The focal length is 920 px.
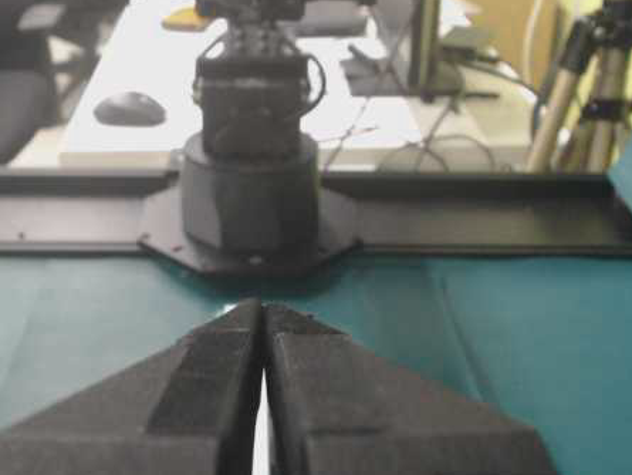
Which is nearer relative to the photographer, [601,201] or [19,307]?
[19,307]

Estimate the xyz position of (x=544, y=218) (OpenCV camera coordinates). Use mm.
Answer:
(171, -14, 706)

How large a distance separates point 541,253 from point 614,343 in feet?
0.356

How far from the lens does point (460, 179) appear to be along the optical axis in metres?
0.738

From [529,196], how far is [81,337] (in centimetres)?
38.2

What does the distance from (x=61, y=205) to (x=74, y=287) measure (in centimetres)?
14.2

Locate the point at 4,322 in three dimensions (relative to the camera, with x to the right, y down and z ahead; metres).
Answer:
(-0.190, 0.051, 0.552)

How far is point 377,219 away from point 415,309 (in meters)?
0.138

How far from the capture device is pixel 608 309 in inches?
22.71

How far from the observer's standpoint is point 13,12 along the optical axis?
1944mm

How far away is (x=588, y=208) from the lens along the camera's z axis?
0.725m

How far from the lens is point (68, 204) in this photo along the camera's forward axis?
0.708m

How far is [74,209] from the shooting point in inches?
27.59

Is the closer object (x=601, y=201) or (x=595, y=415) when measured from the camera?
(x=595, y=415)

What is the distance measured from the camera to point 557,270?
2.035 feet

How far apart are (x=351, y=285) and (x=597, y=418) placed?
173 mm

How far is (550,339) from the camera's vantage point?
0.543 metres

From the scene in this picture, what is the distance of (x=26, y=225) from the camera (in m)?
0.673

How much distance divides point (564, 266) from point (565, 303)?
4.9cm

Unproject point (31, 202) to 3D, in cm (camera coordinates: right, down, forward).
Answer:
(-22.1, -2.7, 70.7)
